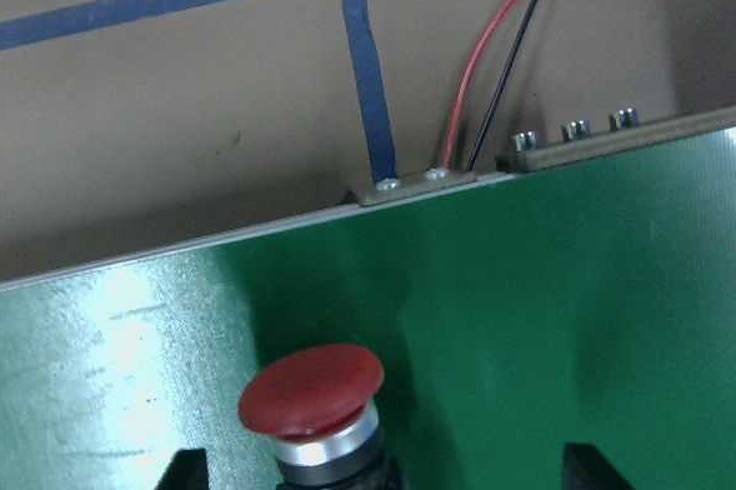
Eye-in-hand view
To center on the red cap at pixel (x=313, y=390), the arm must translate left.
